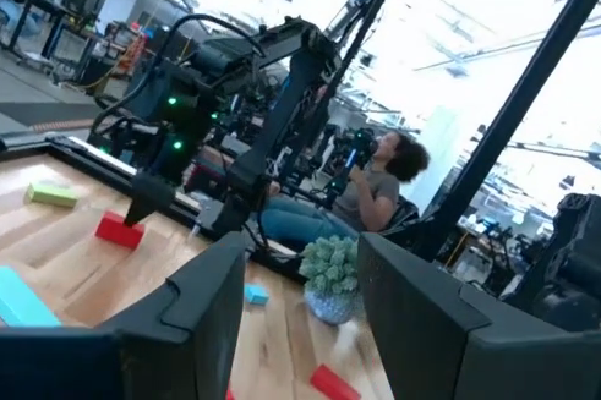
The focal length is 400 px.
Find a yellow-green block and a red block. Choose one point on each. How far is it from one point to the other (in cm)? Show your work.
Yellow-green block: pixel (55, 196), depth ≈ 56.3 cm
Red block: pixel (115, 233), depth ≈ 55.1 cm
Difference across the image ≈ 10.4 cm
Depth difference = 56.3 - 55.1 = 1.2 cm
Total distance = √(difference across the image² + depth difference²) = √(10.4² + 1.2²) = 10.5 cm
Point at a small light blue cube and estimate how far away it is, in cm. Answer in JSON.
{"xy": [257, 296], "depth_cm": 60.1}
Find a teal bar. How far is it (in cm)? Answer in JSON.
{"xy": [20, 308], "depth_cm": 33.6}
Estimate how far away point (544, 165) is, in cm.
444.7
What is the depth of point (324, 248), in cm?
65.7
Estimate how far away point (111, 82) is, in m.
5.53
